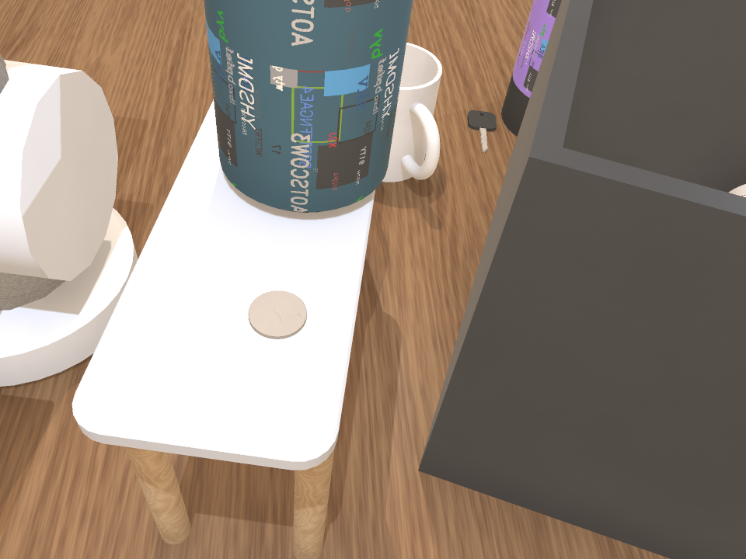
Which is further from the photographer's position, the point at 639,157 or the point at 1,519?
the point at 639,157

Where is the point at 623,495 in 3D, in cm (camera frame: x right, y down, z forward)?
(12.1, 10.4, 31.3)

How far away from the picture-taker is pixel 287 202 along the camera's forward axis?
0.255m

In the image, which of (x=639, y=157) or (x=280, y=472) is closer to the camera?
(x=280, y=472)

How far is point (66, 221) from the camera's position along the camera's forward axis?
1.078ft

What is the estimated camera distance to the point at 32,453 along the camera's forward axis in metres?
0.345

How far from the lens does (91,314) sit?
36.8cm

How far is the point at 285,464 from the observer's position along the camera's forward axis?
0.199m

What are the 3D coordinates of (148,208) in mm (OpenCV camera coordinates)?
(-164, -52, 473)

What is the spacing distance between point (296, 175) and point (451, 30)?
51.4 cm

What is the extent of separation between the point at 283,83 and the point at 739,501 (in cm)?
26.2

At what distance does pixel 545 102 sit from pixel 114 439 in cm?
17.5

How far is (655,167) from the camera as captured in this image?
0.507 meters

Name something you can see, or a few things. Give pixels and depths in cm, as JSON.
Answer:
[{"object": "key", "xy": [482, 124], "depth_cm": 57.8}]

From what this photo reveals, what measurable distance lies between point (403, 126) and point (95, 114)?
0.716 ft

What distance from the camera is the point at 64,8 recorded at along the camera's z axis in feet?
2.110

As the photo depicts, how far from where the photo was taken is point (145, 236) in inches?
17.90

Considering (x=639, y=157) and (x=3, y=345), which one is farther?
(x=639, y=157)
